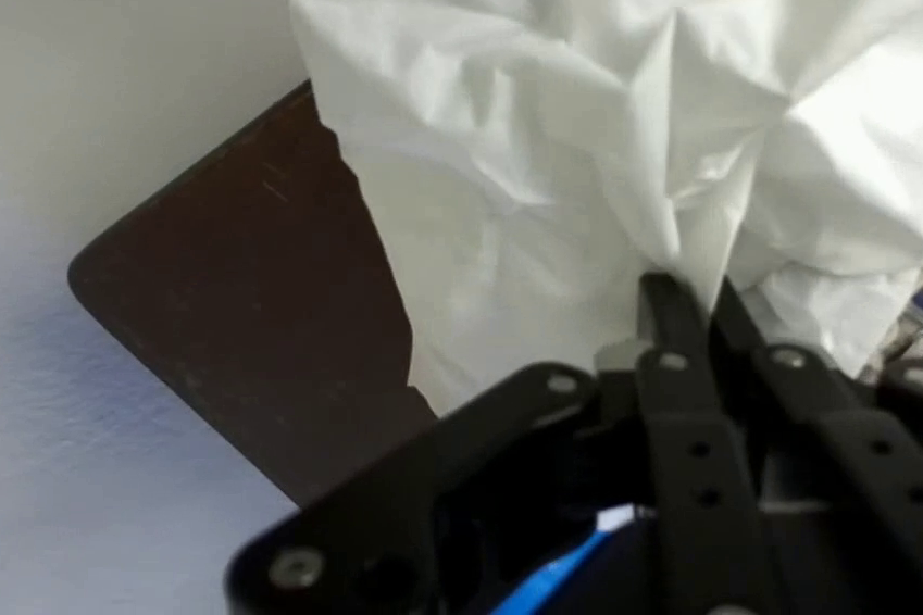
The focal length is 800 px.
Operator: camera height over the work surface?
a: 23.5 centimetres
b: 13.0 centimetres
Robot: a: 23.5 centimetres
